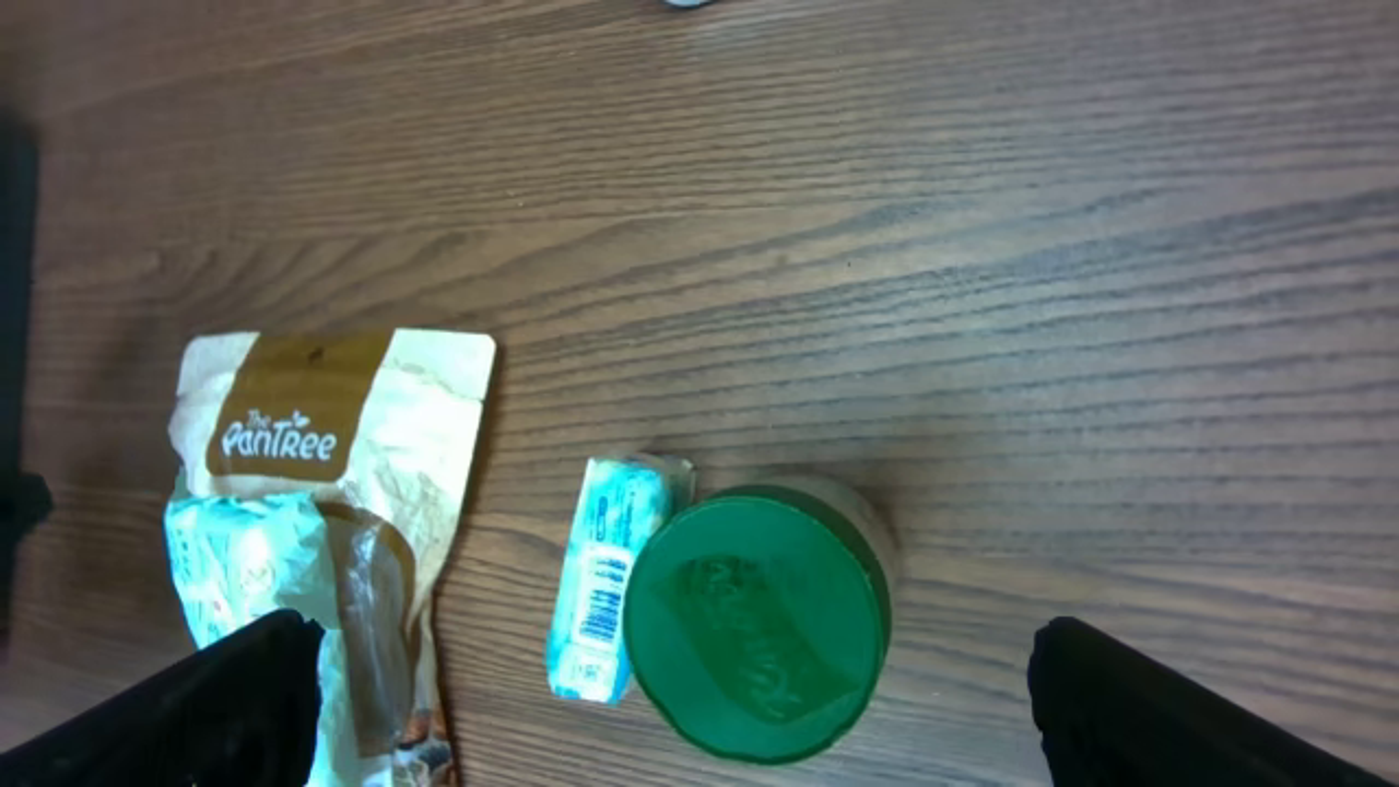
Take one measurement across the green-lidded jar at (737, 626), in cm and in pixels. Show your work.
Real size ~ 6.5 cm
Opposite edges: (624, 626), (886, 626)
Apparent size = 886 - 624 = 262 px
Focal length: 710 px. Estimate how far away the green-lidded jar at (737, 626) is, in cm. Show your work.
Distance from the camera = focal length * real size / apparent size = 710 * 6.5 / 262 = 17.6 cm
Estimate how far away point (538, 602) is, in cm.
28.2
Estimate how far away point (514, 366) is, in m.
0.291
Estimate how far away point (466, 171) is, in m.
0.304
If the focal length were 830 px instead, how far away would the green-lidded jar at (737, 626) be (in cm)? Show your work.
Distance from the camera = focal length * real size / apparent size = 830 * 6.5 / 262 = 20.6 cm
